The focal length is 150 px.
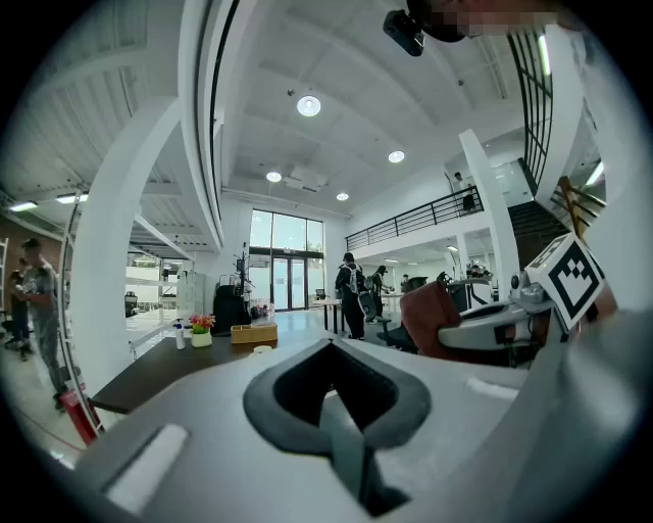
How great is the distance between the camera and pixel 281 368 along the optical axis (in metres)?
0.066

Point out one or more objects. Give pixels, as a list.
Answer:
- mug [261,349]

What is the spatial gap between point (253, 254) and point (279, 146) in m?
4.200

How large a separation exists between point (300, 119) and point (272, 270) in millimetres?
5567

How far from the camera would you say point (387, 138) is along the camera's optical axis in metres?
3.853

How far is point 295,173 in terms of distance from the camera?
541.5cm

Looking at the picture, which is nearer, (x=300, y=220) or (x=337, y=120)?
(x=337, y=120)

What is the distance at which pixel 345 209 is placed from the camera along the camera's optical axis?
7769 mm

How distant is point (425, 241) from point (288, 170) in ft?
18.263

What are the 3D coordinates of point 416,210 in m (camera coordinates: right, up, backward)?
(3.143, 1.730, -4.703)

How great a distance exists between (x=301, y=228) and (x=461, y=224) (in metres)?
6.515

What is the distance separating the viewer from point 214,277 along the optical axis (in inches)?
188.69

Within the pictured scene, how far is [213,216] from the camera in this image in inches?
121.67

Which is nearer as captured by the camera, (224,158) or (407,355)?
(407,355)

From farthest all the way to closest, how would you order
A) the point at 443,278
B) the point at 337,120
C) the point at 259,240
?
1. the point at 259,240
2. the point at 337,120
3. the point at 443,278

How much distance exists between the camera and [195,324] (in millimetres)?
734

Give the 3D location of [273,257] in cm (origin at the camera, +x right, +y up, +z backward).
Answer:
(-224.8, 13.3, -646.2)

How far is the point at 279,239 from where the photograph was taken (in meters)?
6.740
